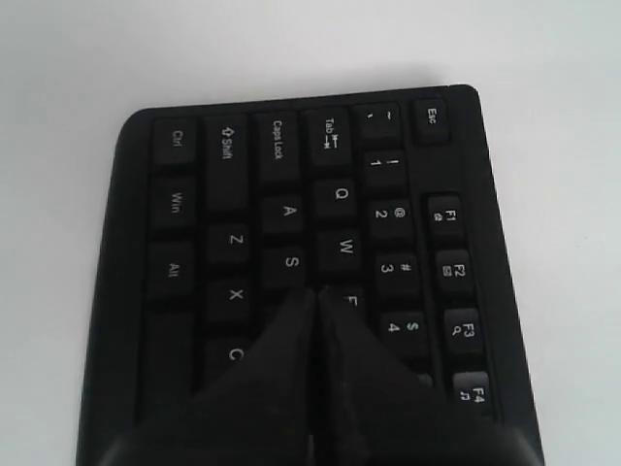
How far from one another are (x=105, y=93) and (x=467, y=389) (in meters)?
0.179

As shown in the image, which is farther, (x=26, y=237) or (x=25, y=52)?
(x=25, y=52)

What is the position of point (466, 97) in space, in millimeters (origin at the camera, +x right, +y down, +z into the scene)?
(59, -44, 181)

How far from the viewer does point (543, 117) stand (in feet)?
0.655

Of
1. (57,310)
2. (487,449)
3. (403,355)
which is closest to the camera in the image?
(487,449)

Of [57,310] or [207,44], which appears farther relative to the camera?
[207,44]

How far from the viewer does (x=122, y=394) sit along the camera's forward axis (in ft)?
0.508

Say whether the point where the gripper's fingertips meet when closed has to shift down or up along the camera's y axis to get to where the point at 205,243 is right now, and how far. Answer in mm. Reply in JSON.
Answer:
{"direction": "up", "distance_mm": 23}

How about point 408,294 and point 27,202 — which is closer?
point 408,294

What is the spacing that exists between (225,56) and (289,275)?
10.5 cm

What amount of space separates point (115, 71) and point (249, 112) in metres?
0.068

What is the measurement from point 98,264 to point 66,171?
46mm

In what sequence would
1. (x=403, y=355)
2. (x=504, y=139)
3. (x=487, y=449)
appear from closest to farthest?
(x=487, y=449), (x=403, y=355), (x=504, y=139)

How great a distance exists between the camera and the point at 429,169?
172mm

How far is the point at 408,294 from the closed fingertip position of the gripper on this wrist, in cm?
4.8

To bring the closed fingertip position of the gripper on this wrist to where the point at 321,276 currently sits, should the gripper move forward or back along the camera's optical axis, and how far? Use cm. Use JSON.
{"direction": "forward", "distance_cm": 4.0}

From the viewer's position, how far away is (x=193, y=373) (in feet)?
0.500

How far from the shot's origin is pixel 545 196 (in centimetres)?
18.9

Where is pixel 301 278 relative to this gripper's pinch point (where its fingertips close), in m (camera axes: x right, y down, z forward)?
(-0.005, -0.012, 0.039)

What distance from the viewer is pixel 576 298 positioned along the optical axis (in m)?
0.178

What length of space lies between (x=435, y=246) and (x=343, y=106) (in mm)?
63

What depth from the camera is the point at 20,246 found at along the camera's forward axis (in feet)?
0.602

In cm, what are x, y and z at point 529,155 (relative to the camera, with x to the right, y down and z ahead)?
(8.9, -2.3, 19.5)

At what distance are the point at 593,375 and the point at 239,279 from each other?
0.421 feet

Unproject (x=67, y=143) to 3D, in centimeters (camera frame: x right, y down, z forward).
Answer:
(-9.9, -2.8, 19.6)

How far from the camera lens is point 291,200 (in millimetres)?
168

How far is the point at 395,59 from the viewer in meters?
0.208
